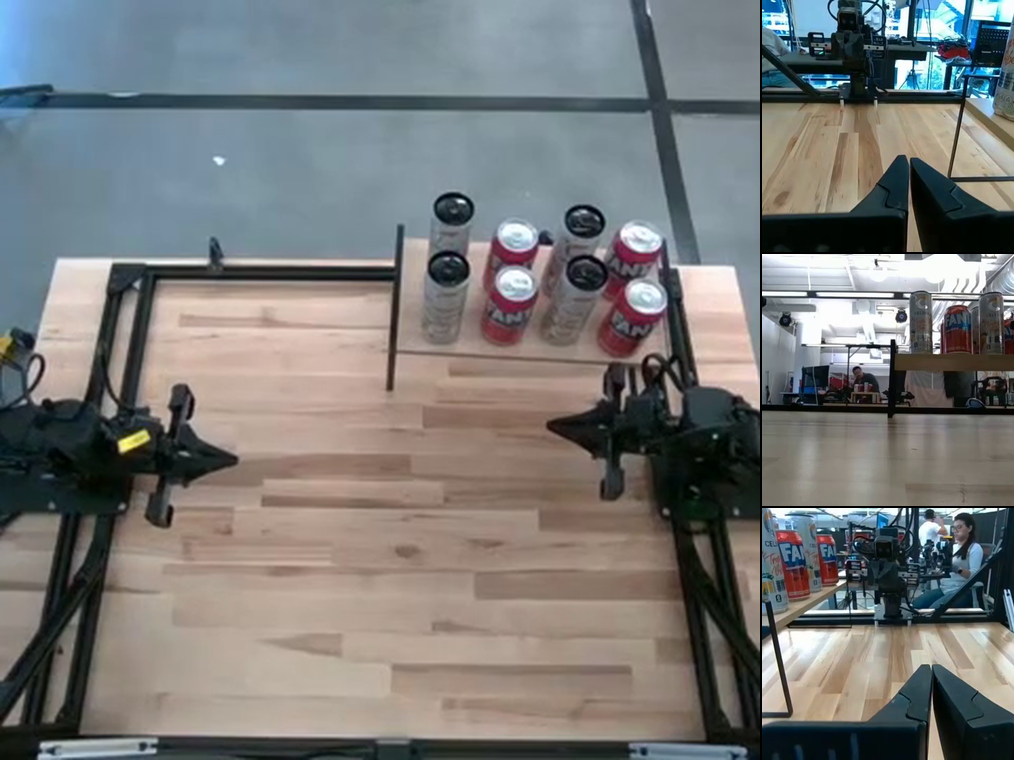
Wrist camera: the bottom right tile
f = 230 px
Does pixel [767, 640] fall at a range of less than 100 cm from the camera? Yep
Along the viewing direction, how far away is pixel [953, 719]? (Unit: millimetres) Roughly 68 mm
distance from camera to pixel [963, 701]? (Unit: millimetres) Roughly 66 mm
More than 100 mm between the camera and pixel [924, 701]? Nope
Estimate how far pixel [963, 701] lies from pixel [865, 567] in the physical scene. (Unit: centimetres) Roughly 55 cm
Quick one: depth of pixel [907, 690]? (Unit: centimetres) Roughly 8 cm
